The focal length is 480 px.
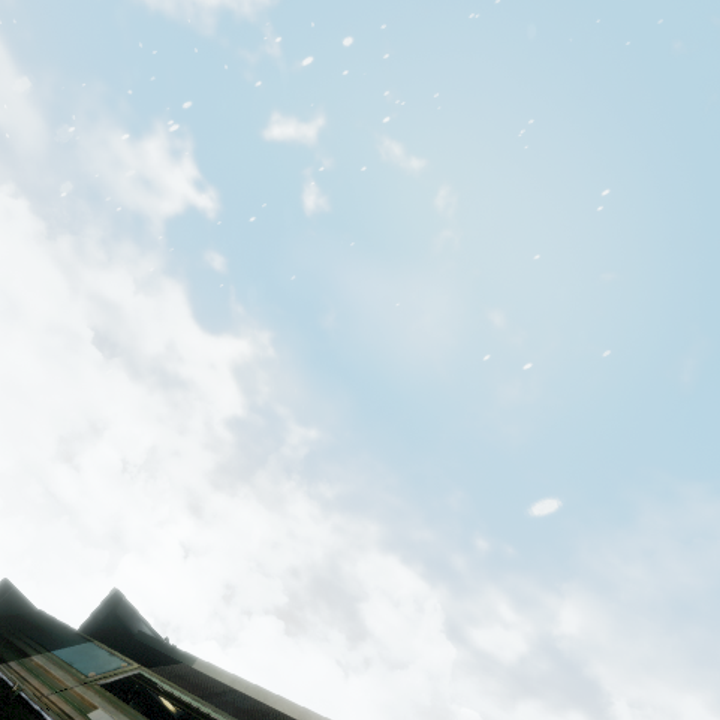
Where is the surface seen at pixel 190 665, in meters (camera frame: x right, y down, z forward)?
(-3.09, 5.49, 8.45)

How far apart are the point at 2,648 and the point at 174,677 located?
2.55 metres

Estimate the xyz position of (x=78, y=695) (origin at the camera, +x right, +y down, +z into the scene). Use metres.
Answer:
(-3.32, 3.93, 5.39)

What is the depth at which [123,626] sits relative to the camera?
947 cm

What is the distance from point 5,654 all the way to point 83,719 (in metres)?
2.47

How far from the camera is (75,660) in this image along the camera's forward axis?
20.6 feet

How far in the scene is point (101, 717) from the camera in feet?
16.3

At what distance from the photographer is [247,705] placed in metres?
6.90

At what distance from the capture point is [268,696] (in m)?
7.39

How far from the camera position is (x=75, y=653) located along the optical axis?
6.53 meters

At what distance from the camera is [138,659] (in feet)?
26.5

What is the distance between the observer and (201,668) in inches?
327

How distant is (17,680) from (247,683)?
3.46m

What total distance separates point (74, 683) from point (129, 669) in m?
0.67

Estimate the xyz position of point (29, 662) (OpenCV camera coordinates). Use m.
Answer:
(-4.49, 4.10, 6.15)

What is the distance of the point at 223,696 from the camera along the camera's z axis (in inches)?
279
